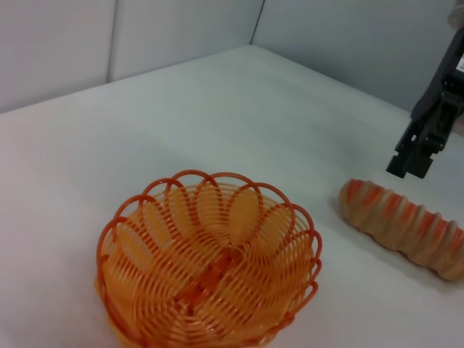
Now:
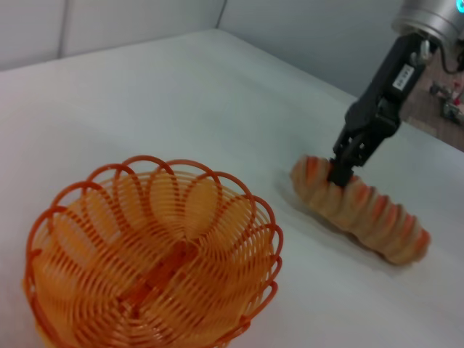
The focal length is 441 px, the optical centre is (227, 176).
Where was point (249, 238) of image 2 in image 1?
[290, 244]
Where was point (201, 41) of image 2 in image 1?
[237, 58]
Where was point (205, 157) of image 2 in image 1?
[245, 168]
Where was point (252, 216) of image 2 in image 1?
[292, 223]
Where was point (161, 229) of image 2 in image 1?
[208, 237]
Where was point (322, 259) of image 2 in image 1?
[361, 263]
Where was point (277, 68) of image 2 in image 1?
[312, 79]
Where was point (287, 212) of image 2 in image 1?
[326, 219]
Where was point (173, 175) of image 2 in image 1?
[217, 187]
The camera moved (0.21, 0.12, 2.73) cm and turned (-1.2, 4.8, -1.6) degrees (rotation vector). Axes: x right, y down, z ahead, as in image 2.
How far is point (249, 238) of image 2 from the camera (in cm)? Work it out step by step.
Same point in image 1: (290, 244)
Lens distortion: small
Without the rotation = (290, 244) rotated by (1.2, -4.8, 1.6) degrees = (251, 235)
Shift in y = 235 - 238 = -3 px, too small to triangulate
Depth by eye ≈ 33.0 cm
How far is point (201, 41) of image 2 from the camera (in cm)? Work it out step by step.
Same point in image 1: (237, 58)
Lens distortion: small
Without the rotation = (237, 58) rotated by (1.2, -4.8, 1.6) degrees = (203, 48)
Shift in y = 48 - 41 = 7 px, too small to triangulate
Depth by eye ≈ 72.8 cm
